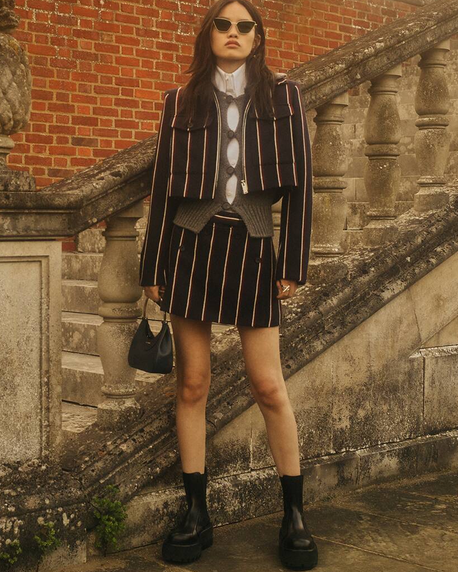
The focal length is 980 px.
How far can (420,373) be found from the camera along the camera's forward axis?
191 inches

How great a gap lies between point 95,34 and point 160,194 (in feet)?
14.9

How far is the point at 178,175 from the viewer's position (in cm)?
344

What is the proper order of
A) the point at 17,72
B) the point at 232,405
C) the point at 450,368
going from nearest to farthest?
the point at 17,72 < the point at 232,405 < the point at 450,368

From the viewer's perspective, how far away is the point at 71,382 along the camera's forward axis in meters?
4.68

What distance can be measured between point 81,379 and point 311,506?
47.8 inches

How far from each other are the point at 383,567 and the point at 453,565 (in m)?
0.25

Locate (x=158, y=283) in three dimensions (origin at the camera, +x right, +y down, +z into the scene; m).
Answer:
(-0.25, -0.01, 3.54)

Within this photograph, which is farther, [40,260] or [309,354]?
[309,354]

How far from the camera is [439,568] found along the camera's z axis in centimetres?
350

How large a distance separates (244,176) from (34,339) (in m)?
0.93

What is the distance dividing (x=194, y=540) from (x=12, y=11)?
6.48ft

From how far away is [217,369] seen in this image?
4115 mm

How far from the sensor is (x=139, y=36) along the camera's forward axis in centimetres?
797

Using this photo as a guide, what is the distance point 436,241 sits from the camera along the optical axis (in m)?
4.85

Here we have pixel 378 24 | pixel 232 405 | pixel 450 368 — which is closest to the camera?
pixel 232 405

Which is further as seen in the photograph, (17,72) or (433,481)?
(433,481)

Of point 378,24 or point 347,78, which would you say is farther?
point 378,24

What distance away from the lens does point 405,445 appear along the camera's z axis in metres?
4.75

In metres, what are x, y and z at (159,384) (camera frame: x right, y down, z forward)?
(-0.29, 0.41, 4.07)

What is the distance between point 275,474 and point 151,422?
0.68 m

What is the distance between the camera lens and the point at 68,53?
7.53 meters

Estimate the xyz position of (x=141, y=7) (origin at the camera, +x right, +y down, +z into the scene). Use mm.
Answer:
(-707, -2256, 7966)
